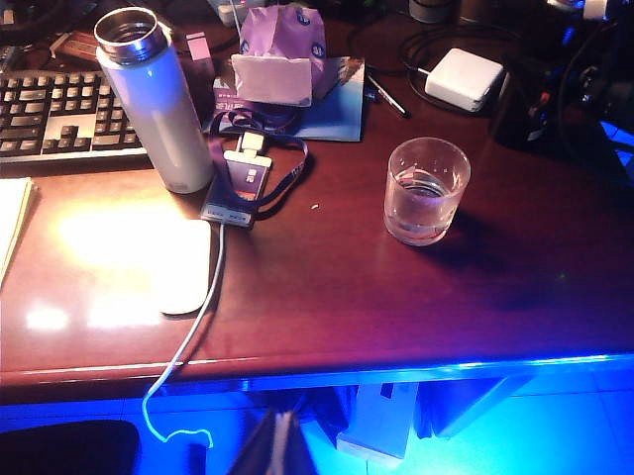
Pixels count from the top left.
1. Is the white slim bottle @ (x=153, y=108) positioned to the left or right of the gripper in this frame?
left
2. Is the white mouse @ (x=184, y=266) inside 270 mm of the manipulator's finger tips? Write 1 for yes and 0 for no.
0
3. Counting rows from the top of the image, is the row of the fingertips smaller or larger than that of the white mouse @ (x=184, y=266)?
larger
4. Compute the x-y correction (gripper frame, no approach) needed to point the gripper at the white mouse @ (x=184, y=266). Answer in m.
left by 0.145 and down by 0.181
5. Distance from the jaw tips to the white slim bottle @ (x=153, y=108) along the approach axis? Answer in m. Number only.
0.367
